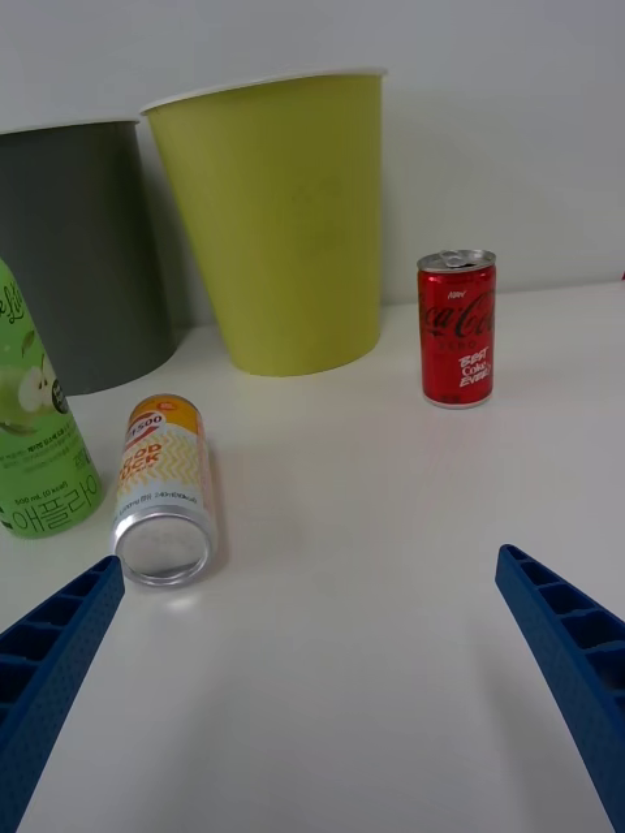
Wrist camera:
Q: Could you check which is nearer to the camera, the green plastic bottle or the gray bin at pixel (72, 253)?
A: green plastic bottle
Q: What is the longest measurement of the short red can at pixel (457, 329)? Report lengths in centimeters. Just the number.
A: 10.9
Q: For a 20 centimeters opening, is the light green bin at pixel (280, 220) narrow enough?
A: Yes.
Q: Quick check: the short red can at pixel (457, 329) wider than 12 centimeters?
A: No.
Q: Planning a pinch grasp on the orange-yellow can at pixel (164, 490): how wide is it? Report lengths in centimeters. Just the number.
A: 5.0
Q: Farther one, the orange-yellow can at pixel (164, 490) or the light green bin at pixel (280, 220)?
A: light green bin
Q: Give me the depth of the short red can at pixel (457, 329). Report lengths in centimeters. Just the number.
A: 34.5
